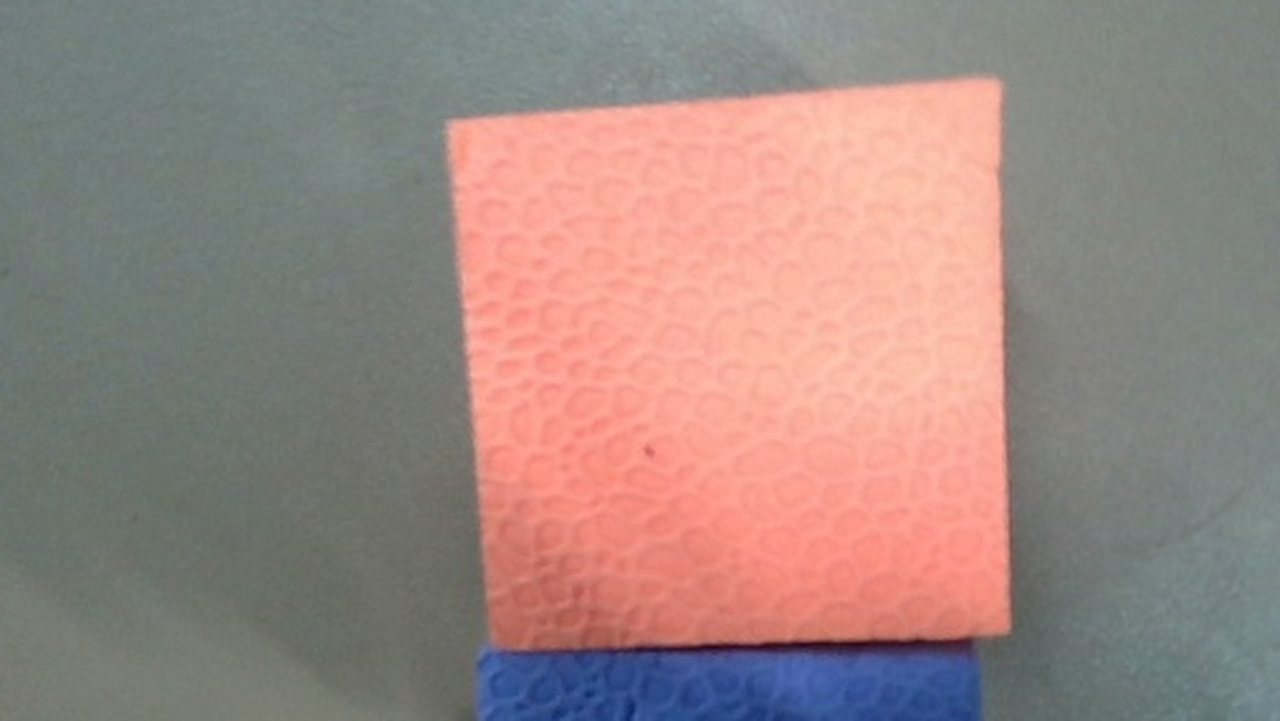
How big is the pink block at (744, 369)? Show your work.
Physical size ~ 5.9 cm
Endpoints: (723, 101), (766, 641)
Apparent size = sqrt((766 - 723)**2 + (641 - 101)**2) = 542 px
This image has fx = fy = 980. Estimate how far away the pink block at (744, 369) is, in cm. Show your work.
Distance from the camera = focal length * physical size / apparent size = 980 * 5.9 / 542 = 10.7 cm
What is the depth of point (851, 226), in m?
0.104
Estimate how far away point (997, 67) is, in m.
0.159
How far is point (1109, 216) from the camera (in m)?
0.160
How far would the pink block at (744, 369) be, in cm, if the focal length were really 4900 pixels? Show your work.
Distance from the camera = focal length * physical size / apparent size = 4900 * 5.9 / 542 = 53.3 cm
